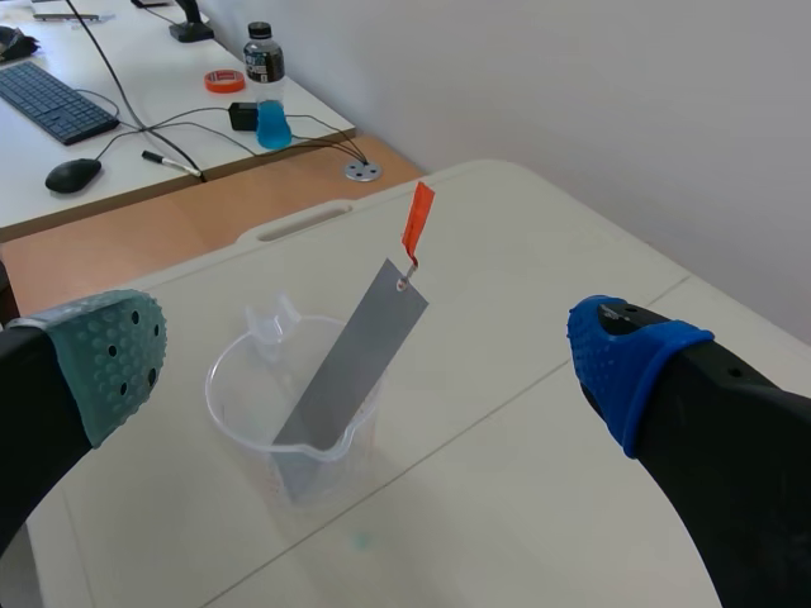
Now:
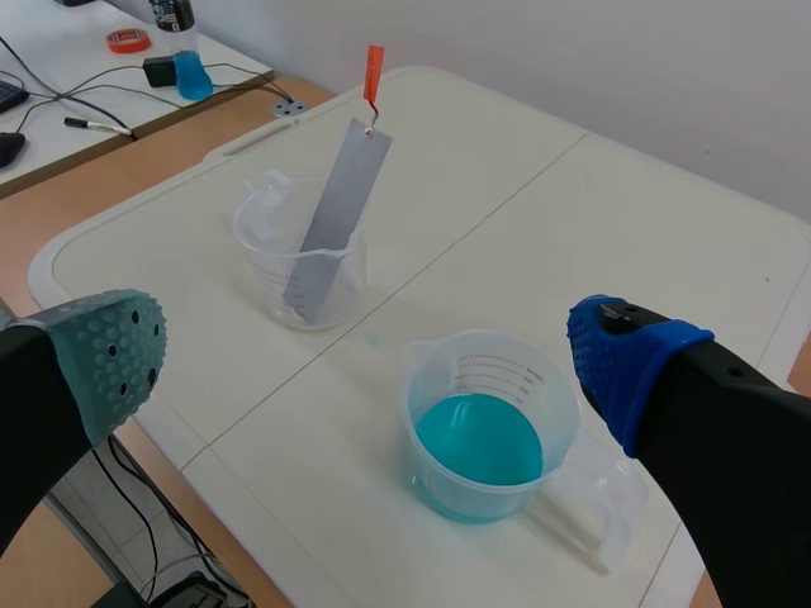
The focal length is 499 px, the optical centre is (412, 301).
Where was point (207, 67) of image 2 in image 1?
[289, 117]
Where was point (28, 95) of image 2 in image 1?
[118, 124]
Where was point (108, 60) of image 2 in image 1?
[201, 98]
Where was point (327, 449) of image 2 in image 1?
out of view
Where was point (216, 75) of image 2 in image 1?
[297, 126]
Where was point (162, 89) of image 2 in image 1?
[242, 133]
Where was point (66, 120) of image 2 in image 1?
[144, 153]
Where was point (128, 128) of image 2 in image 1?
[199, 170]
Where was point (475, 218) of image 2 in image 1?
[531, 374]
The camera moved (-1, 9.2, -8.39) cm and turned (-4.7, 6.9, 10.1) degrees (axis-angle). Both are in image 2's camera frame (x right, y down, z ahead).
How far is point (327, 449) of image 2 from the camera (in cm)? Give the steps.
In image 1: out of view, so can't triangulate
Depth by eye ≈ 32.9 cm
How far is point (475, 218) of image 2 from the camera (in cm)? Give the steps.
In image 1: (531, 374)
Lens distortion: small
Corrected for the turn = (531, 374) rotated by (4.7, -6.9, -10.1) degrees = (476, 316)
Disparity in y = 316 - 218 = 98 px
Pixels from centre = 316 - 301 = 15 px
Depth = (focal length * move down - pixels from centre * move ahead) / disparity = (499 * 9.2 - 15 * (-8.39)) / 98 = (4590.8 - (-125.85)) / 98 = 4716.65 / 98 = 48.1 cm
